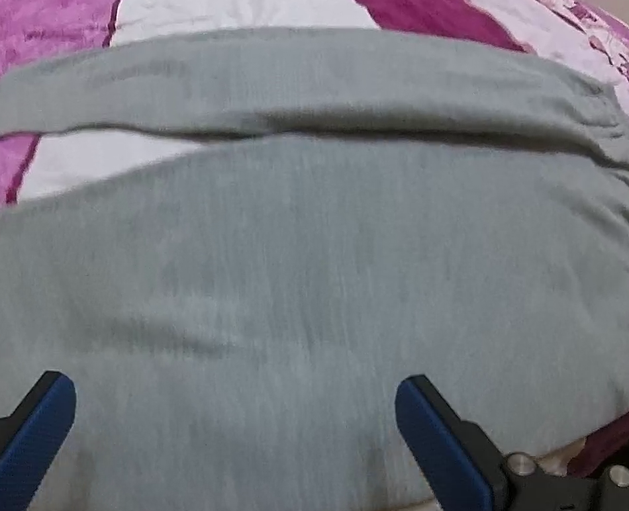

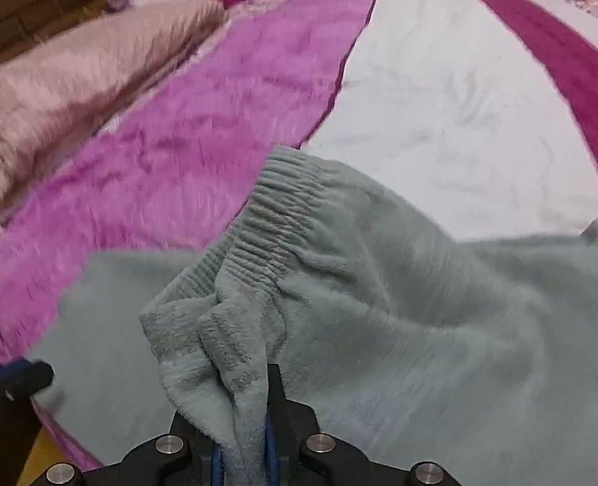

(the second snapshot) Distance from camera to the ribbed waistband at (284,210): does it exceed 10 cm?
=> Yes.
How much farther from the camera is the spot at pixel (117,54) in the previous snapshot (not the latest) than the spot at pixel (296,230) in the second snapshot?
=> 17.9 cm.
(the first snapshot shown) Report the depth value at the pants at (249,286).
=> 17.1 cm.
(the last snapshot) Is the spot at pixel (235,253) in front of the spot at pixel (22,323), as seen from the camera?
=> Yes.
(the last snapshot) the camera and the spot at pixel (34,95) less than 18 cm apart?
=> No.
